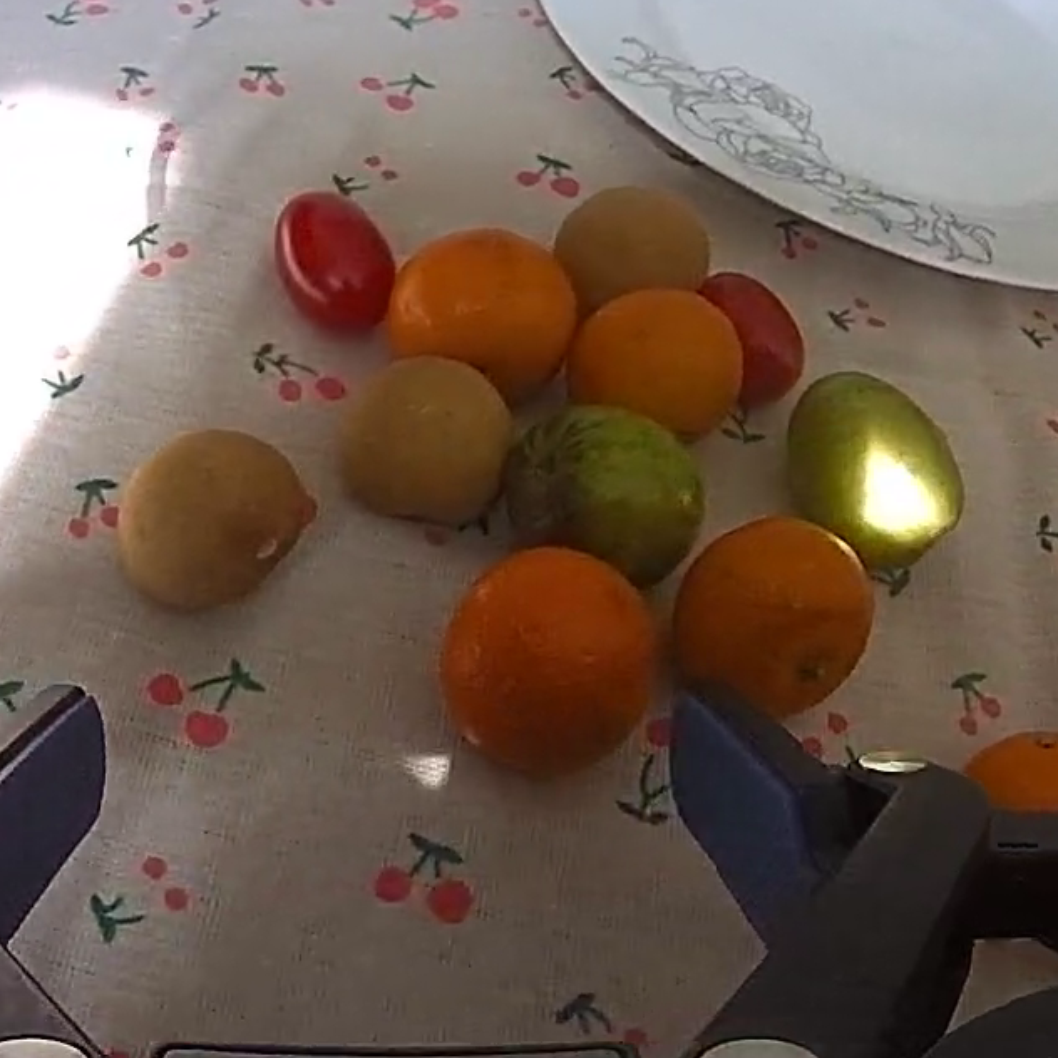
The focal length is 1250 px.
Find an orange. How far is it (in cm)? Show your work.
Pixel: (548, 648)
Edge pixels: (500, 761), (600, 561)
Span in the image = √((600 − 500)² + (761 − 561)²) = 224 px
True span ≈ 3.2 cm
Depth = focal length × true span / span in the image = 1250 × 3.2 / 224 = 17.9 cm
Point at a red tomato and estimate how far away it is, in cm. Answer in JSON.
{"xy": [333, 263], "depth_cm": 22.7}
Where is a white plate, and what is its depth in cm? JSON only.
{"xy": [846, 35], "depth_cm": 31.9}
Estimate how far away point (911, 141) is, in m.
0.292
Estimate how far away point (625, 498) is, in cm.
18.7
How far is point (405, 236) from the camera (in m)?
0.254
